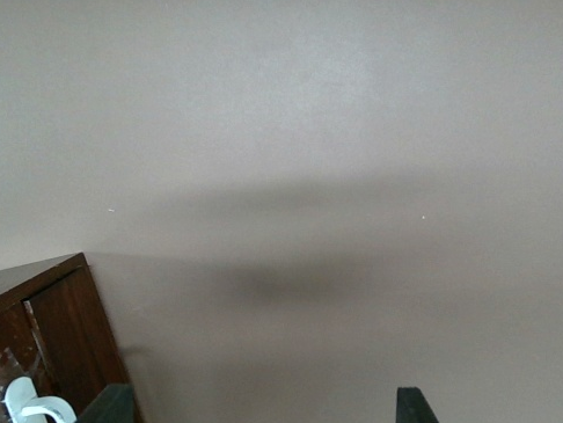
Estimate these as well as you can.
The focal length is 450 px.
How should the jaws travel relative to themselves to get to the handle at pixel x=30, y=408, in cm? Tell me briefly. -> It's 19.3 centimeters left, 11.8 centimeters down and 16.9 centimeters forward.
